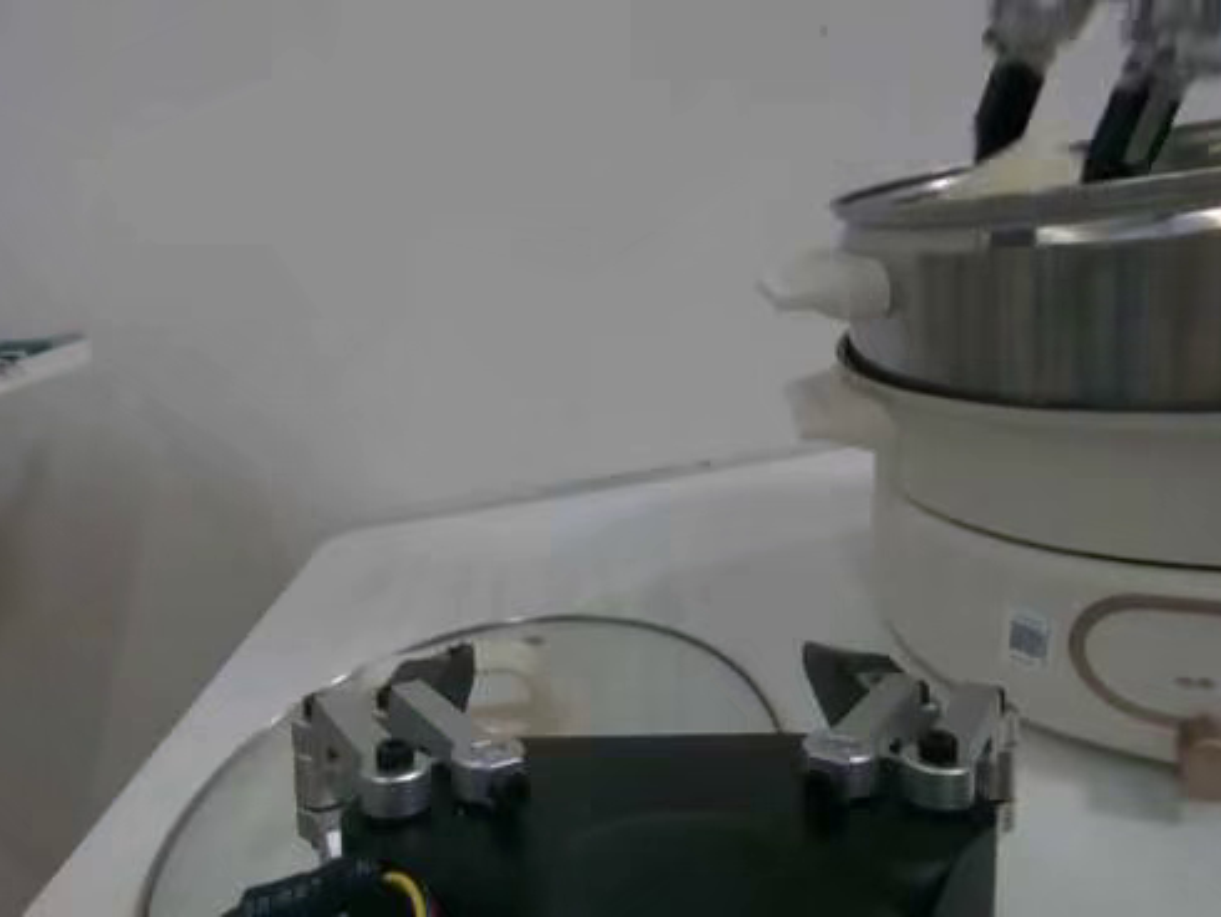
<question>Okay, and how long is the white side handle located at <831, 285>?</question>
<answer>Best guess, 53 mm.</answer>
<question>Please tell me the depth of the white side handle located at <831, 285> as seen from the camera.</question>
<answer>It's about 340 mm away.</answer>
